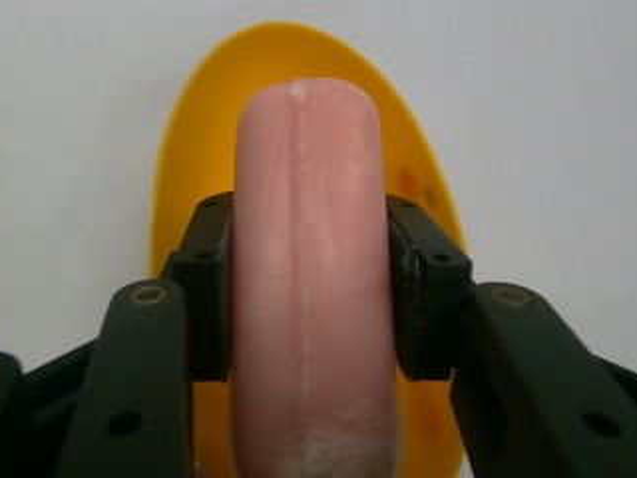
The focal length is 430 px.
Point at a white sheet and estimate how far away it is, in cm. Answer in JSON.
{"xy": [548, 84], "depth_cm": 17.6}
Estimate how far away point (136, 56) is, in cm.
17.9
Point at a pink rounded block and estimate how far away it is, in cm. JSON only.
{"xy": [313, 385], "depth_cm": 7.5}
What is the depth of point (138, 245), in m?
0.16
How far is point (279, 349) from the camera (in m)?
0.08
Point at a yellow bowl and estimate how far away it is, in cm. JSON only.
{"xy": [275, 52], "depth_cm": 12.0}
